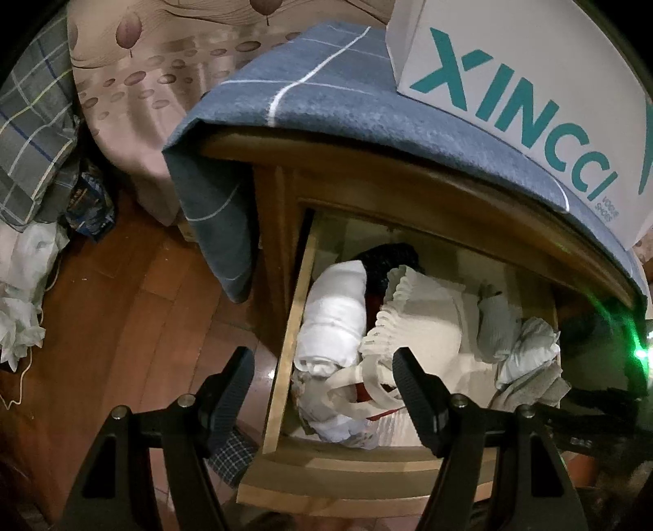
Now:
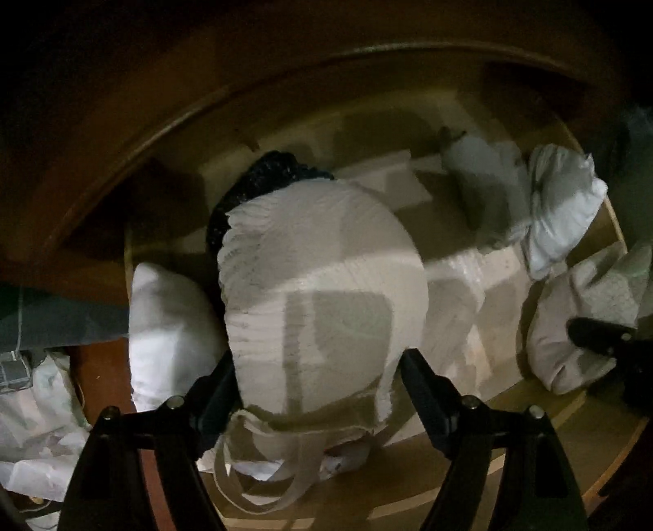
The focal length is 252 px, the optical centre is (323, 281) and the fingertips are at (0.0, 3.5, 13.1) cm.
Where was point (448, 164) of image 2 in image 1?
[483, 305]
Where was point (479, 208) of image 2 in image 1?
[487, 335]
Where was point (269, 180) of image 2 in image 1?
[406, 261]
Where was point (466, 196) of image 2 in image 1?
[483, 326]
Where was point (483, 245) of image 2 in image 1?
[478, 356]
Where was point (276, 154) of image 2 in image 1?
[412, 250]
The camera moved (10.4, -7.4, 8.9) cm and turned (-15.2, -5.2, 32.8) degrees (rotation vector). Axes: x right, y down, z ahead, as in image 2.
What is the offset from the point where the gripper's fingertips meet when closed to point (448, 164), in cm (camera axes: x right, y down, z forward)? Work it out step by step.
Same point in image 1: (483, 305)
Lens distortion: too large to triangulate
Depth by eye ≈ 15.2 cm
Right of the camera ≈ 9.1 cm
Down from the camera ≈ -8.5 cm
From the fingertips = (right, down, depth) - fingertips = (9.1, -8.5, 15.2) - (0.0, 3.5, 13.1) = (9.1, -12.0, 2.1) cm
Between the fingers? no
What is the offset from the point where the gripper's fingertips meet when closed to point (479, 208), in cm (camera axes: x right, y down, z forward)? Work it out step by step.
Same point in image 1: (487, 335)
Lens distortion: too large to triangulate
Depth by eye ≈ 14.2 cm
Right of the camera ≈ 10.6 cm
Down from the camera ≈ -5.0 cm
From the fingertips = (right, down, depth) - fingertips = (10.6, -5.0, 14.2) - (0.0, 3.5, 13.1) = (10.6, -8.5, 1.1) cm
Between the fingers? no
